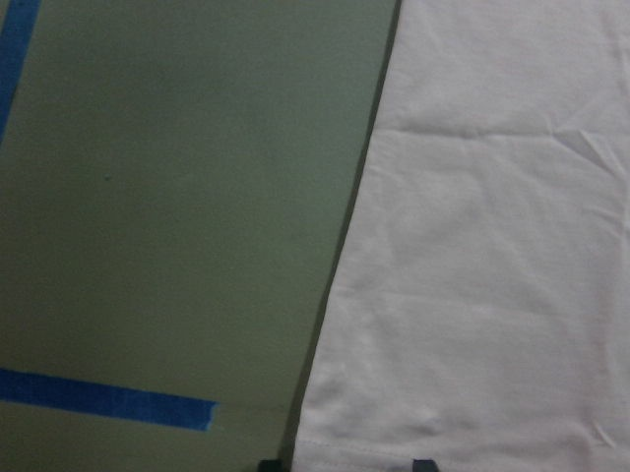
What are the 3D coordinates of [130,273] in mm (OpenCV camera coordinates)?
(-66, 13, 164)

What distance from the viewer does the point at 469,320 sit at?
0.572 feet

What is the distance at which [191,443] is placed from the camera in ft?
0.527

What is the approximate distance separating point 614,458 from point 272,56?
0.204 metres

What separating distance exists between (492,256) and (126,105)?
15.0 cm

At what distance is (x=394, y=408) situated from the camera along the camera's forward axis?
168 mm

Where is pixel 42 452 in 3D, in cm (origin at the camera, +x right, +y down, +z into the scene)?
(-9.3, 7.3, 15.5)

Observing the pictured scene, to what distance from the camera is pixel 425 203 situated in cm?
17.7

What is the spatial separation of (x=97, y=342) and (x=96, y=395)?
1.8 centimetres

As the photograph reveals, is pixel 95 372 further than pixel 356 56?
No

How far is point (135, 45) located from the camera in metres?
0.171

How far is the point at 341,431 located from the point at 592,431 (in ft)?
0.321

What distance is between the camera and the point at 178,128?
6.70 inches

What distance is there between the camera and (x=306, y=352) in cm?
16.8

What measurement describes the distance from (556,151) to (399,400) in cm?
11.7

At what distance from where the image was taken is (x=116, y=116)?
168 mm

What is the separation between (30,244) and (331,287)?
4.26 inches

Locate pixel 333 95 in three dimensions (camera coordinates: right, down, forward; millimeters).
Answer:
(7, -55, 178)

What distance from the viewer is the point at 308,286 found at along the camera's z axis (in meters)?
0.170

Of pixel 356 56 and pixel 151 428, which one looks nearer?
pixel 151 428
